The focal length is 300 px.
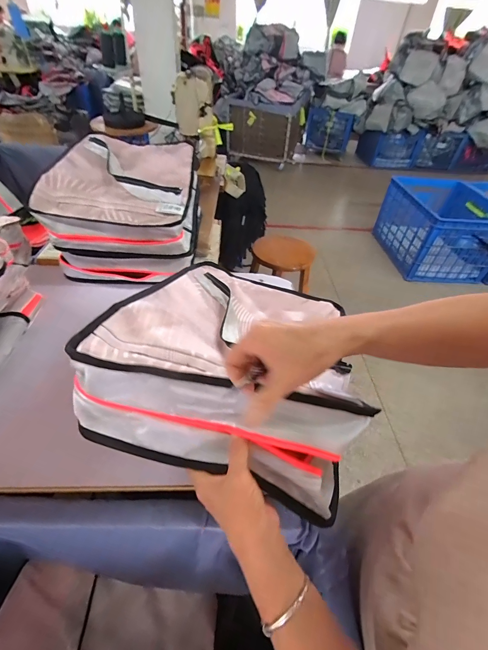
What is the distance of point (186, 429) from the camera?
13.46 inches

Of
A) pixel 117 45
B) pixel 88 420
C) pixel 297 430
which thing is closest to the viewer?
pixel 297 430

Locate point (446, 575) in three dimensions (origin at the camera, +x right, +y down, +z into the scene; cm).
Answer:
(13.3, 16.5, 19.5)

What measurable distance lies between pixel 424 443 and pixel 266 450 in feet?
4.610

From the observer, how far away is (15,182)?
1707mm

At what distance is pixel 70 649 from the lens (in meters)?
0.625

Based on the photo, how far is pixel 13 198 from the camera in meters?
1.519

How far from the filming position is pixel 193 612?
75.1 centimetres

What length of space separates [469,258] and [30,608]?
270.9 centimetres

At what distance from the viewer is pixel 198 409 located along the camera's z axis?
1.070ft

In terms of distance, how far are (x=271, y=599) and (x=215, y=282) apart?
53.2 cm

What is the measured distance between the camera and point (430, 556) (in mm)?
216

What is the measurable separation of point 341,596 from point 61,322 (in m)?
0.782

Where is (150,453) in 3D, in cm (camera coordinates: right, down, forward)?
(-10.9, 15.0, 34.6)

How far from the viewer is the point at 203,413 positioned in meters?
0.329

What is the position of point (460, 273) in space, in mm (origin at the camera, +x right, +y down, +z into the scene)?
(1554, -367, 2129)

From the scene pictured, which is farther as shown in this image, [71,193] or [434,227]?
[434,227]

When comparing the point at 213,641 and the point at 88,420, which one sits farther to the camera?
the point at 213,641

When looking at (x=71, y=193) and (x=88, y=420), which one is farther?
(x=71, y=193)

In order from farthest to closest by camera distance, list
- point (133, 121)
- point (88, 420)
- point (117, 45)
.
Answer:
point (133, 121) > point (117, 45) > point (88, 420)

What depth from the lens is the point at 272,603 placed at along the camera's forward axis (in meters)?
0.250

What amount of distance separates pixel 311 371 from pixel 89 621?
2.787ft

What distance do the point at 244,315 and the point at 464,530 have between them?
47.6cm
